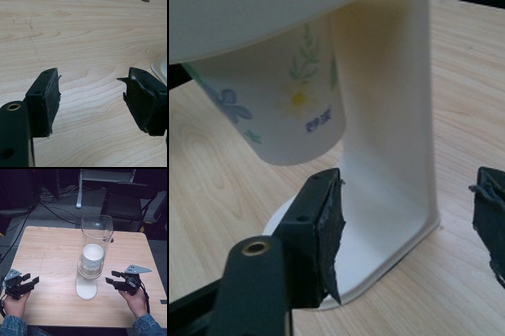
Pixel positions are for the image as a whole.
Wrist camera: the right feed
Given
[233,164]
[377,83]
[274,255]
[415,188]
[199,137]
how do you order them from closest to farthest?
1. [274,255]
2. [377,83]
3. [415,188]
4. [233,164]
5. [199,137]

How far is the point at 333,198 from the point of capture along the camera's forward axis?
92mm

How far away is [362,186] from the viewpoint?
0.816 feet

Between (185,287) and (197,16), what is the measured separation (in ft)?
0.735

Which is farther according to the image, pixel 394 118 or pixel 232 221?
pixel 232 221

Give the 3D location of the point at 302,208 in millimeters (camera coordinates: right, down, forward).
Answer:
(-9, 10, 81)

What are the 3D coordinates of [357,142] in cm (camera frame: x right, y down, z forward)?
(1.6, -2.0, 23.4)

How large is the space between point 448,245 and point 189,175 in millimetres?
270

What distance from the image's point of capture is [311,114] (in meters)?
0.137

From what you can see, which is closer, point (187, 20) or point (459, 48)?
point (187, 20)

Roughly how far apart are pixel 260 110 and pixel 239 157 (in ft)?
0.736

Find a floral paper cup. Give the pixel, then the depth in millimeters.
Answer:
[275,105], 128 millimeters

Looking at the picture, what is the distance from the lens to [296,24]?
9.1 centimetres

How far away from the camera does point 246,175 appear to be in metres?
0.319

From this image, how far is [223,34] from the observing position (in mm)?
86

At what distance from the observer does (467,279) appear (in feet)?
0.625

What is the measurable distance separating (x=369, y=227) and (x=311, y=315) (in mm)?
70

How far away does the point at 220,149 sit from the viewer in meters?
0.361
